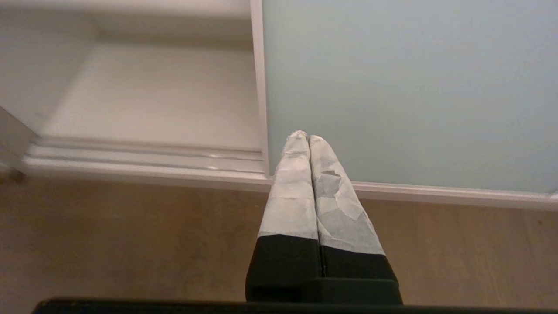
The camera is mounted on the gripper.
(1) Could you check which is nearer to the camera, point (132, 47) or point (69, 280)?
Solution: point (69, 280)
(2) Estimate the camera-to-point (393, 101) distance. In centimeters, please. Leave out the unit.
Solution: 52.5
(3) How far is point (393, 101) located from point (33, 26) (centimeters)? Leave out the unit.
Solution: 100.3
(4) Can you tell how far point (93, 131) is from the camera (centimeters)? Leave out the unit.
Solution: 87.1
